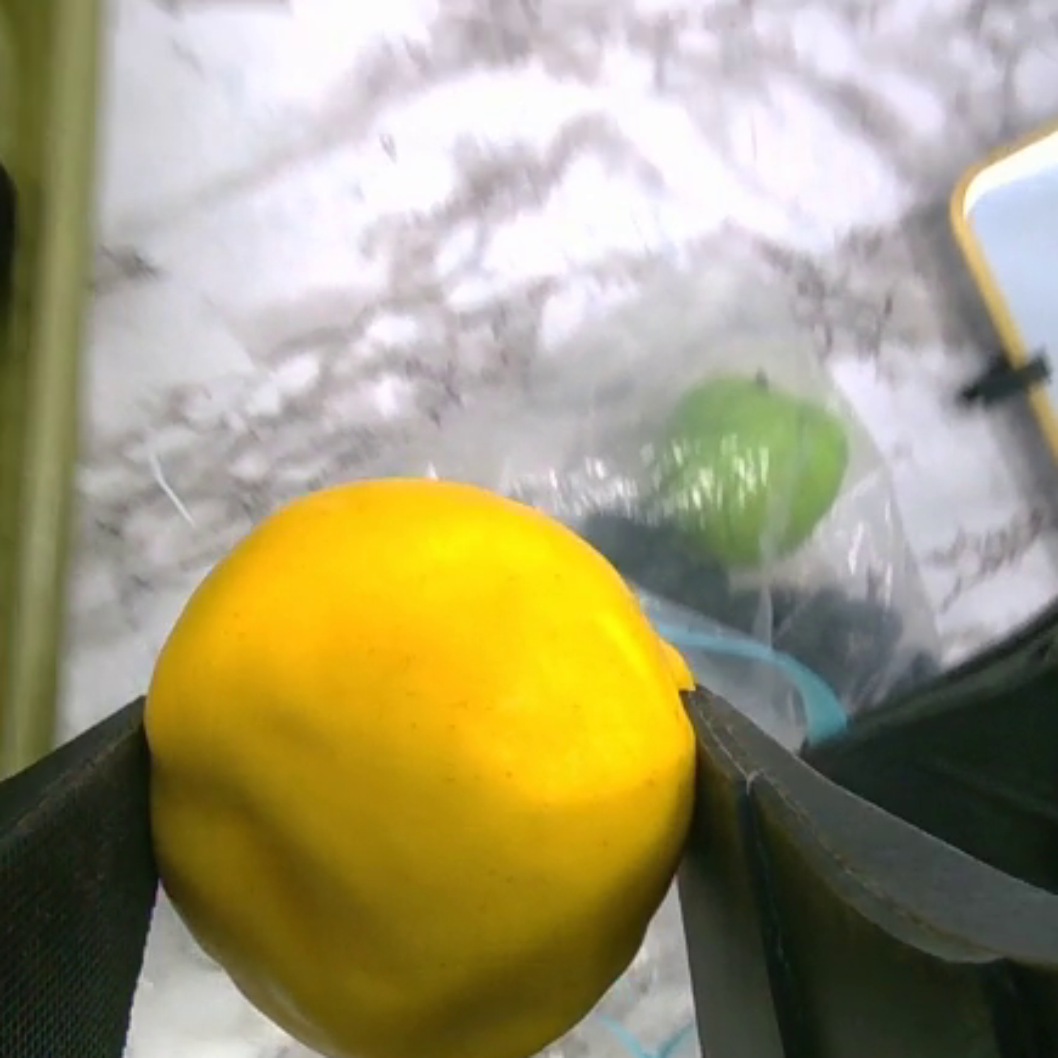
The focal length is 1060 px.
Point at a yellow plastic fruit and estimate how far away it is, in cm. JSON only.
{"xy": [417, 718], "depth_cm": 10.7}
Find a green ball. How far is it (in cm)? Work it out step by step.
Position in the image: (755, 453)
Opposite edges: (667, 429), (827, 512)
Span in pixels = √((827 - 667)² + (512 - 429)²) = 180 px
Real span ≈ 6.5 cm
Depth = focal length · real span / span in pixels = 1060 · 6.5 / 180 = 38.3 cm
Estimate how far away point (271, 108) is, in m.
0.39
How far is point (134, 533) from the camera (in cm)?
34.4
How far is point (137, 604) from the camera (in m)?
0.34
